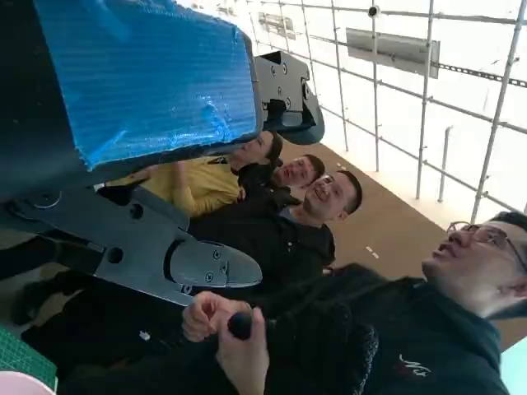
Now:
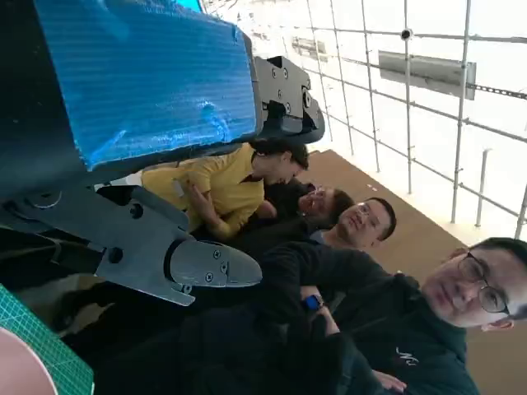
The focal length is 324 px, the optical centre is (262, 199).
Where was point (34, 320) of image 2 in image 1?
out of view
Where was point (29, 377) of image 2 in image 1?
out of view
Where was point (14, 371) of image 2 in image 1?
out of view
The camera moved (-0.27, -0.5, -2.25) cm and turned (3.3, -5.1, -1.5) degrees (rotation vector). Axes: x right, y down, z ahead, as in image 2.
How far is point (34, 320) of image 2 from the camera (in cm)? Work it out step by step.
Match in image 1: out of view, so can't triangulate
Estimated depth ≈ 46.6 cm
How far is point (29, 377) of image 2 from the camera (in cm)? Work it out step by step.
Match in image 1: out of view, so can't triangulate
Estimated depth ≈ 30.3 cm
